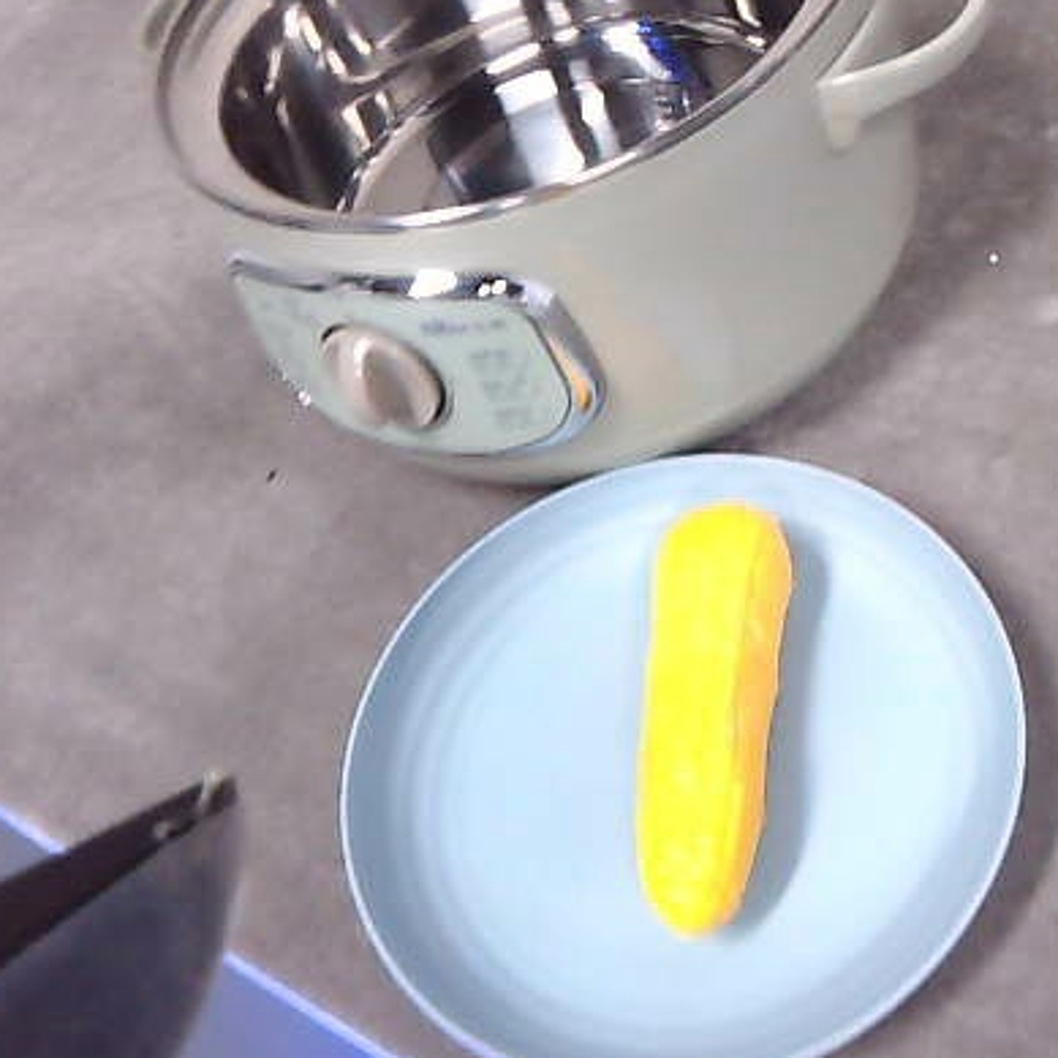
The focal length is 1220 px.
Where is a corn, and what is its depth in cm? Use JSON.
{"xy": [722, 577], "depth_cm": 36.5}
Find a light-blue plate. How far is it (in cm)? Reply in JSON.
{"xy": [509, 917], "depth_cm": 35.9}
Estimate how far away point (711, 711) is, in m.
0.345
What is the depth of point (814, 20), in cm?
34.5
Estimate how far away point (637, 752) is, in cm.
38.0
